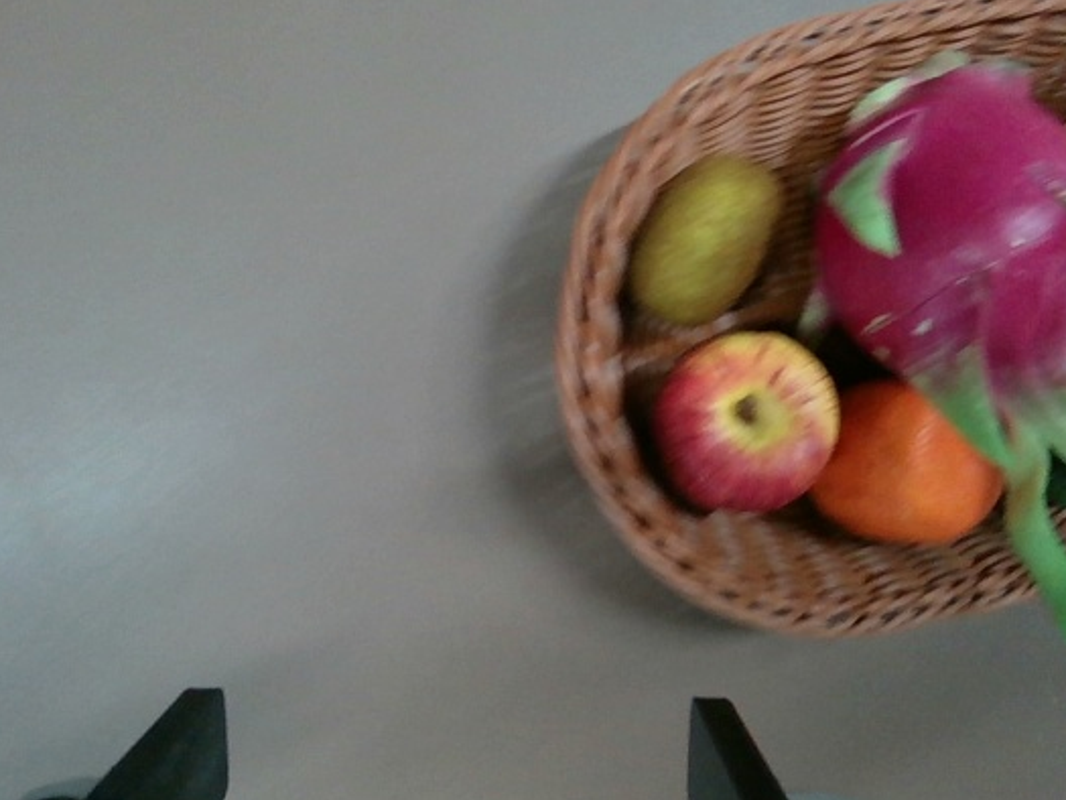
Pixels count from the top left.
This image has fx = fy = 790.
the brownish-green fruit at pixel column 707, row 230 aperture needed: 4.7 centimetres
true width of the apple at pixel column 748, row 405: 6.9 centimetres
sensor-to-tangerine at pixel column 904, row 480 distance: 30.3 centimetres
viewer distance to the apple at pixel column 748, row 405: 29.7 centimetres
